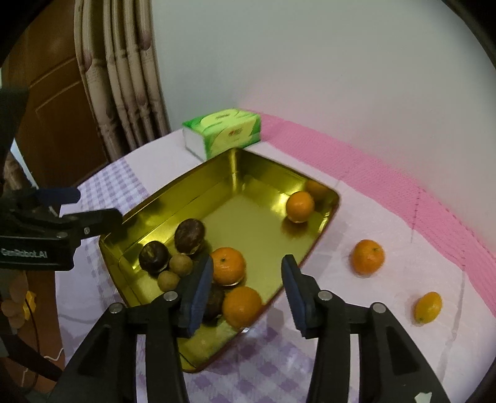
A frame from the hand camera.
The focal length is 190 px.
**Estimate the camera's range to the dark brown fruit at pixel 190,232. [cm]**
Approximately 19.4 centimeters.

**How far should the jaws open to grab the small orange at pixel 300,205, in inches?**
Approximately 1.4 inches.

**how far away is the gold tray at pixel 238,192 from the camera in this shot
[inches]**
Approximately 10.8 inches.

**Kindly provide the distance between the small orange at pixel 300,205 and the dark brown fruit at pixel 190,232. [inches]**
Approximately 5.0 inches.

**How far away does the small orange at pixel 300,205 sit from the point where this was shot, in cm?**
Approximately 21.7 centimeters.

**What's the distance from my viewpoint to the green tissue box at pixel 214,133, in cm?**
Approximately 30.3 centimeters.

